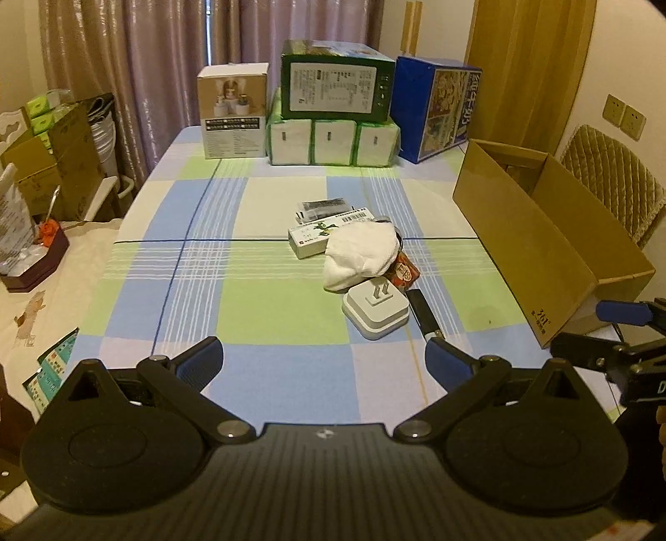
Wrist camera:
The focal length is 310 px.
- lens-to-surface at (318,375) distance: 30.6 cm.
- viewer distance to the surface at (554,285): 30.9 cm.
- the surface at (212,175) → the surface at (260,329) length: 35.8 cm.
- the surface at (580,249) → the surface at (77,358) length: 81.6 cm.
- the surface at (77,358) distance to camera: 27.6 cm.
